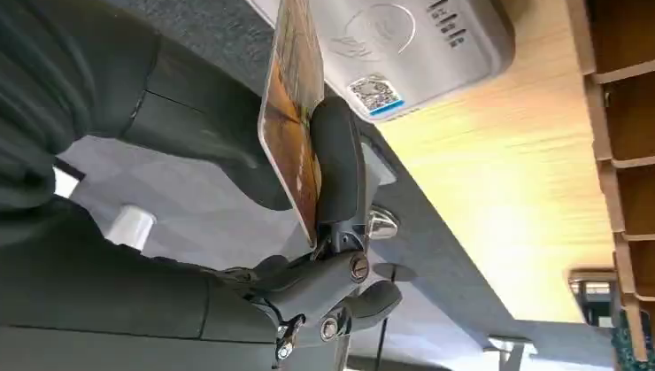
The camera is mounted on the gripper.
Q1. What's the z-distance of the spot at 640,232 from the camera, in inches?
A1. Looks like 4.6 in.

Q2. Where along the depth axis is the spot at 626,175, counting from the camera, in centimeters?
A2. Maybe 13.0 cm.

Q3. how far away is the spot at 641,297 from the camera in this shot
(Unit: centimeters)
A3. Its depth is about 12.9 cm.

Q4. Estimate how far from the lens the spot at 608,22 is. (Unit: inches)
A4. Approximately 4.2 in.

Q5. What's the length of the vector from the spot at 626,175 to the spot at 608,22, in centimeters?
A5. Looks like 5.3 cm.

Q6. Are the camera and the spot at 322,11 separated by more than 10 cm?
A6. Yep

